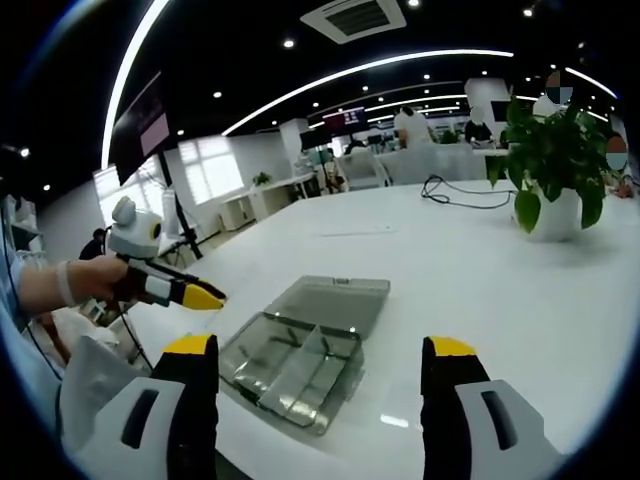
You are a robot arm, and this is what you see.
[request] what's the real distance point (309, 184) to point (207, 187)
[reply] 259 cm.
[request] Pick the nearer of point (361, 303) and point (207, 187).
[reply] Point (361, 303).
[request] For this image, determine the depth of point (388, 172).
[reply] 181 cm.
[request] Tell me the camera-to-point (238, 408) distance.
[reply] 19 cm.
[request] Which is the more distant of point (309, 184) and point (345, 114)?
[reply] Point (309, 184).
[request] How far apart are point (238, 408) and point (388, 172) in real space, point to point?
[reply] 198 cm.
